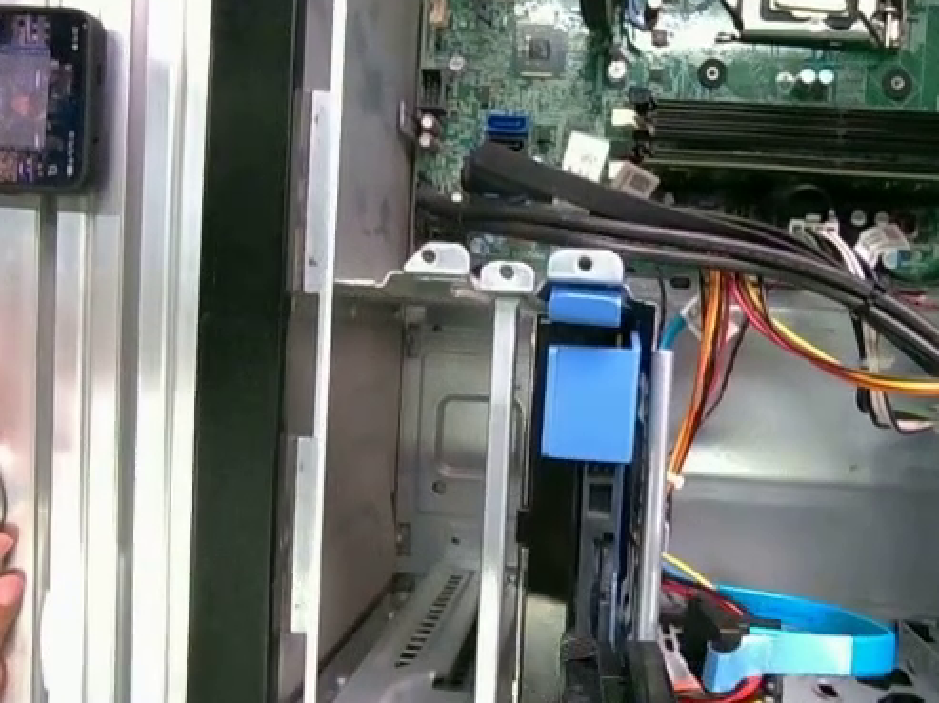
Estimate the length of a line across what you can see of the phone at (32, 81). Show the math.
Actual span: about 7.9 cm
Endpoints: (32, 8), (32, 193)
Span in pixels = 193 - 8 = 185 px
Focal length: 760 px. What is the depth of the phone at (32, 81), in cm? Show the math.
Distance from the camera = focal length * actual span / span in pixels = 760 * 7.9 / 185 = 32.5 cm
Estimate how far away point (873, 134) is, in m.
0.30
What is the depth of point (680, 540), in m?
0.33
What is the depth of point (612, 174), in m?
0.28
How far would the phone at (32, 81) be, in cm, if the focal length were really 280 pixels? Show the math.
Distance from the camera = focal length * actual span / span in pixels = 280 * 7.9 / 185 = 12.0 cm
